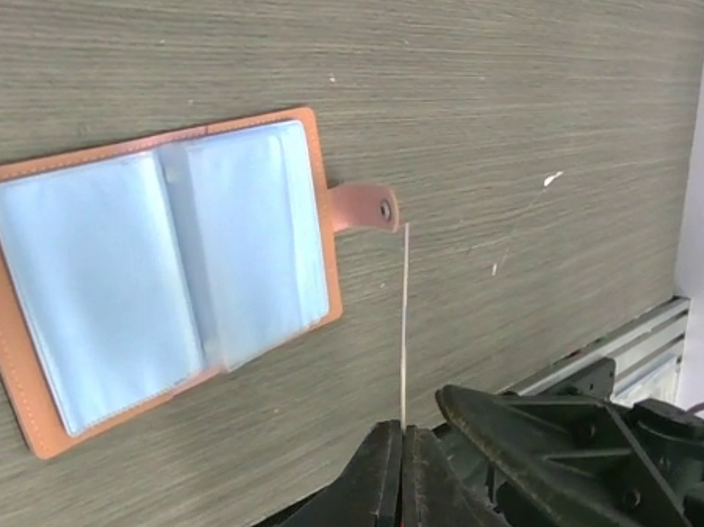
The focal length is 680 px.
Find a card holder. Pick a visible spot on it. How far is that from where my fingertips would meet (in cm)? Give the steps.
Where the fingertips would meet: pixel (395, 434), depth ≈ 14.9 cm
Card holder: pixel (144, 247), depth ≈ 25.9 cm
Ahead = object depth - fingertip depth = 25.9 - 14.9 = 11.0 cm
Right of the fingertips ≈ -9.9 cm
Down from the fingertips ≈ -5.8 cm
Straight-line distance = sqrt(ahead^2 + right^2 + down^2) = sqrt(11.0^2 + (-9.9)^2 + (-5.8)^2) = 15.9 cm
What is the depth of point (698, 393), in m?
0.81
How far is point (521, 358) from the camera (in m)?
0.52
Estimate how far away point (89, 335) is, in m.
0.25
